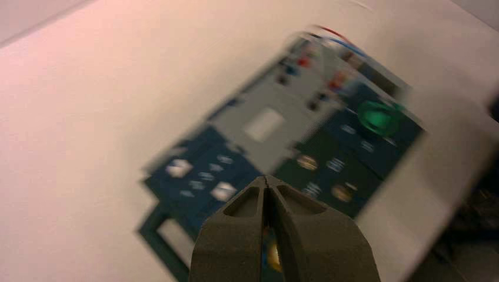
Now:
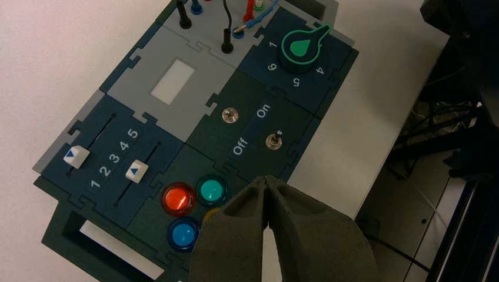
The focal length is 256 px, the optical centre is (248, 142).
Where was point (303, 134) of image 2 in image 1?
[368, 192]
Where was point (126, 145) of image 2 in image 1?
[222, 169]
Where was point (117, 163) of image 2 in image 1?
[211, 181]
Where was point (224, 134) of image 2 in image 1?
[299, 177]
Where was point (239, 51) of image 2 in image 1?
[323, 111]
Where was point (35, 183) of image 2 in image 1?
[146, 182]
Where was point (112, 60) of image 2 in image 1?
[207, 95]
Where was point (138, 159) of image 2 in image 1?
[226, 181]
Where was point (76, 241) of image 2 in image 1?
[161, 238]
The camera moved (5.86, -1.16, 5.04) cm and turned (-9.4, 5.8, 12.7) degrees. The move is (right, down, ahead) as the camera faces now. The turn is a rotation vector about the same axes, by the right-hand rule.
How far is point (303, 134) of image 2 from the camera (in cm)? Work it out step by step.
In image 1: (368, 192)
Lens distortion: small
With the camera's turn undone = (368, 192) rotated by (9.4, -5.8, -12.7) degrees = (340, 125)
Shift in x = 340 − 303 = 37 px
Pixels from centre = 340 − 248 = 92 px
Depth = (focal length × move right − pixels from centre × move ahead) / shift = (256 × 5.86 − 92 × 5.04) / 37 = (1500.16 − 463.68) / 37 = 1036.48 / 37 = 28.0 cm
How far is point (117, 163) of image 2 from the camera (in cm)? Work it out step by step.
In image 1: (211, 181)
Lens distortion: small
With the camera's turn undone = (211, 181) rotated by (9.4, -5.8, -12.7) degrees = (190, 149)
Shift in x = 190 − 117 = 73 px
Pixels from centre = 190 − 248 = -58 px
Depth = (focal length × move right − pixels from centre × move ahead) / shift = (256 × 5.86 − (-58) × 5.04) / 73 = (1500.16 − (-292.32)) / 73 = 1792.48 / 73 = 24.6 cm
